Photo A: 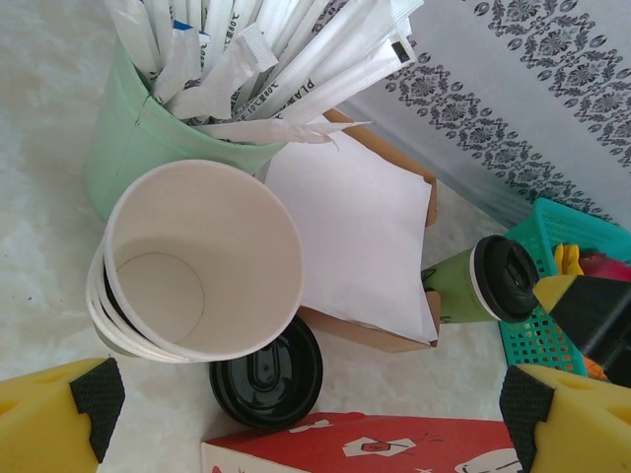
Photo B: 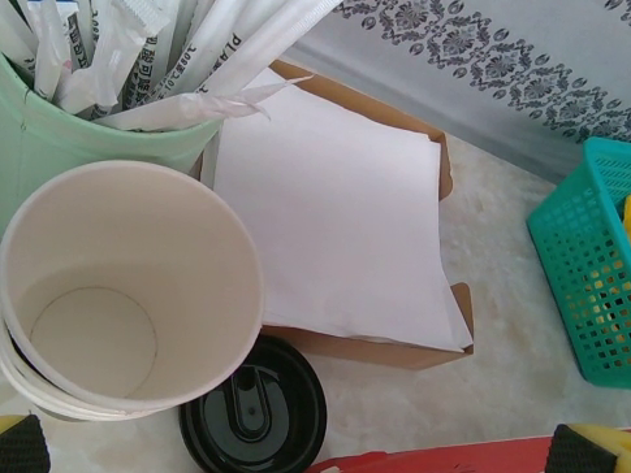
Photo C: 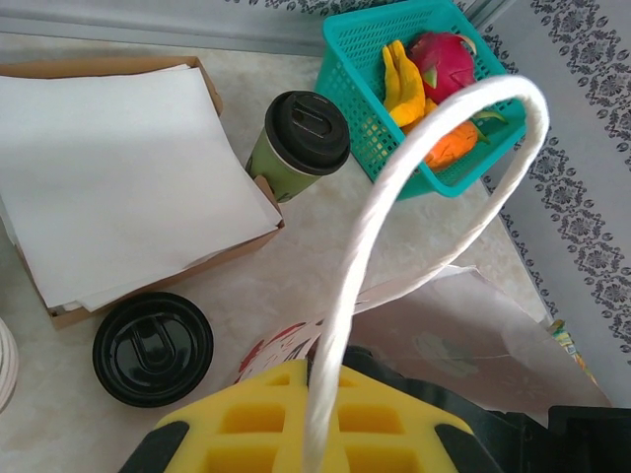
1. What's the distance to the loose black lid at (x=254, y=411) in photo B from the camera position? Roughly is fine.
0.31 metres
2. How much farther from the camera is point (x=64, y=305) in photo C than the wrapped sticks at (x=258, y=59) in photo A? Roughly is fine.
0.13 metres
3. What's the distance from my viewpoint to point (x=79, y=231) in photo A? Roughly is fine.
0.28 metres
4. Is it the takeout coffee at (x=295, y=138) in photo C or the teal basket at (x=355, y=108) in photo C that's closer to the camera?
the takeout coffee
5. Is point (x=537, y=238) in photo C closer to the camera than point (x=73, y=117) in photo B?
no
